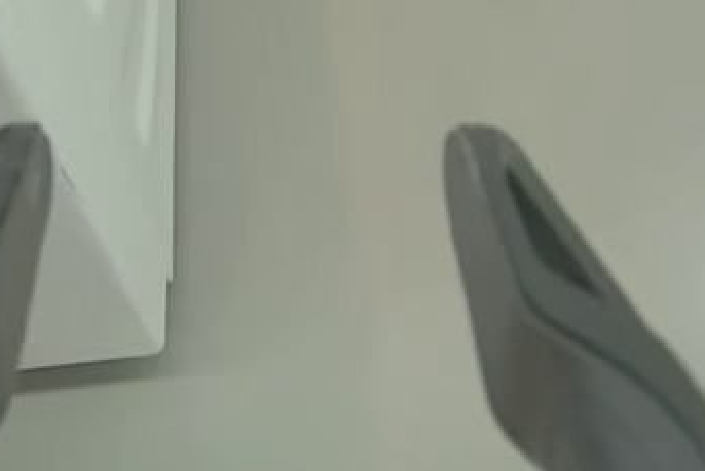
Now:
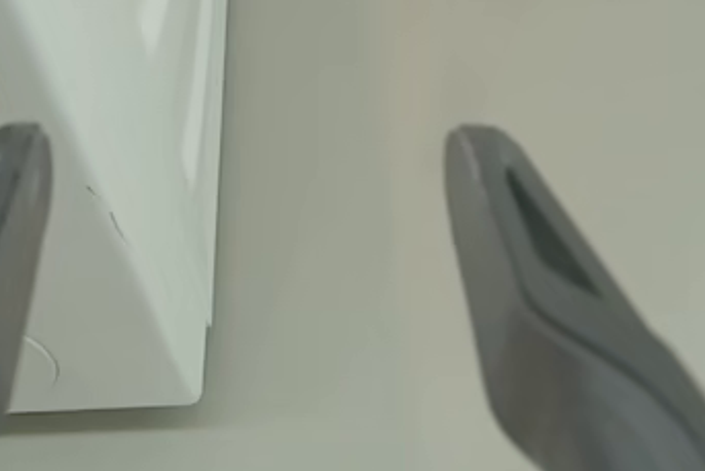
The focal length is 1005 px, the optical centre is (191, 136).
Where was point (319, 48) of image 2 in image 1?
[268, 14]
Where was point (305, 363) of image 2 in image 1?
[265, 314]
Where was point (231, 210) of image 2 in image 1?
[189, 175]
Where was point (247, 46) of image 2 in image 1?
[198, 16]
